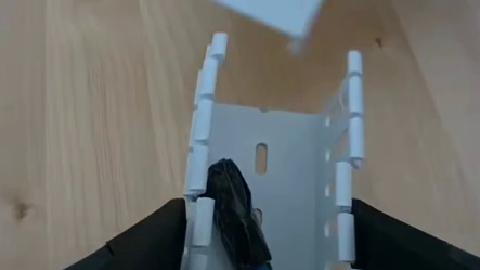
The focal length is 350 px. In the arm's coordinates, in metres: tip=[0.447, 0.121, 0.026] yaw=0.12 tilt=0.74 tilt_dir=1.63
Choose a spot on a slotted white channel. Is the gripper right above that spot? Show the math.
Slotted white channel: at (274, 178)
Going straight down, the gripper lands at: (265, 225)
Gap right in the image ≈ 0.004 m
Gap up in the image ≈ 0.018 m
Image right, in the arm's axes = (cos(yaw), sin(yaw)) = (cos(0.12), sin(0.12)) = (0.993, 0.120)
Image up, in the arm's axes = (-sin(yaw), cos(yaw)) = (-0.120, 0.993)
Move = gap right × image right + gap up × image up = 0.004 × (0.993, 0.120) + 0.018 × (-0.120, 0.993) = (0.002, 0.018) m
New position = tip + move = (0.447, 0.121) + (0.002, 0.018) = (0.449, 0.139) m
Distance to move = √(0.002² + 0.018²) = 0.018 m
Lined up (within 0.02 m)? 0.018 < 0.02, so yes
